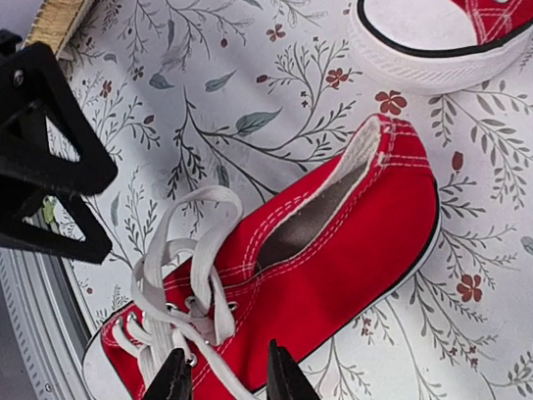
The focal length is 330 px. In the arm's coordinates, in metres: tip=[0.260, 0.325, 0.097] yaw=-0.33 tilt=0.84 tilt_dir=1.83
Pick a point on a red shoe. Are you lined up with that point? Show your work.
Red shoe: pixel (332, 245)
Spot straight below the gripper: (293, 329)
Error right in the picture ≈ 0.022 m
Error up in the picture ≈ 0.036 m
Picture right, in the arm's axes = (cos(yaw), sin(yaw)) = (cos(-0.33), sin(-0.33)) = (0.946, -0.324)
Picture up, in the arm's axes = (-sin(yaw), cos(yaw)) = (0.324, 0.946)
Move = error right × picture right + error up × picture up = 0.022 × (0.946, -0.324) + 0.036 × (0.324, 0.946) = (0.032, 0.027) m
New position = tip + move = (0.260, 0.325) + (0.032, 0.027) = (0.292, 0.352) m
Length of the move = √(0.032² + 0.027²) = 0.042 m
Lined up (within 0.02 m)? 0.042 ≥ 0.02, so no
